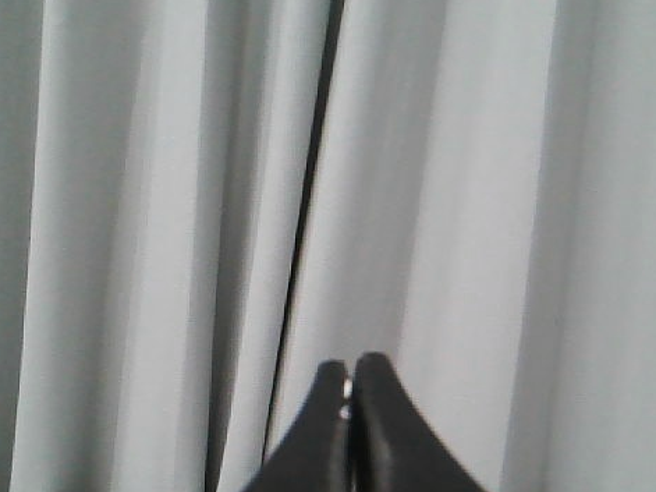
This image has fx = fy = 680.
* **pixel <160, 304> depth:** 66.9 centimetres.
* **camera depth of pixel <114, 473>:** 70.9 centimetres.
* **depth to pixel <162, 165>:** 65.4 centimetres.
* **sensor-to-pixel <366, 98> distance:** 65.0 centimetres.
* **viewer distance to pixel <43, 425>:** 68.3 centimetres.
